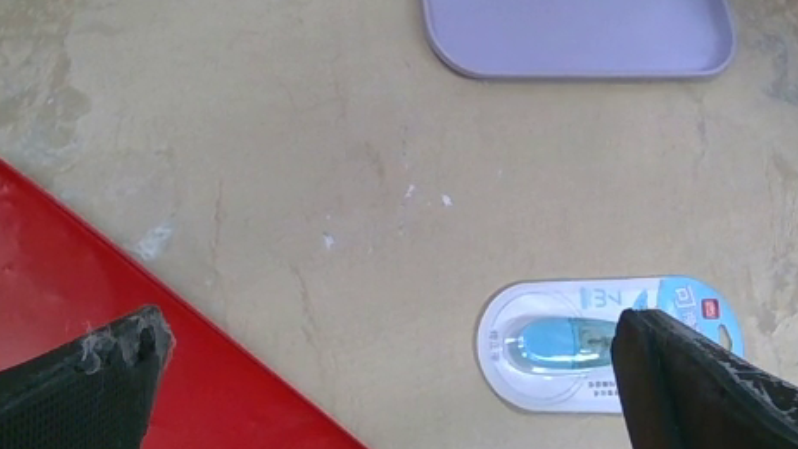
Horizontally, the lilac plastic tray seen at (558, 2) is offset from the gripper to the right.
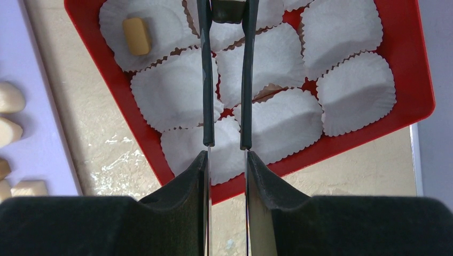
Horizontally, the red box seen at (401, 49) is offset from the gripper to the right.
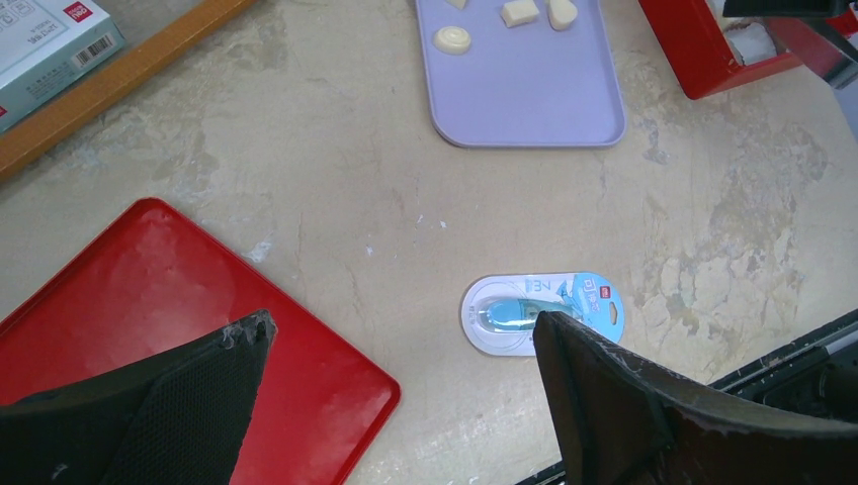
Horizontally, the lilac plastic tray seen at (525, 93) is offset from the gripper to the right.
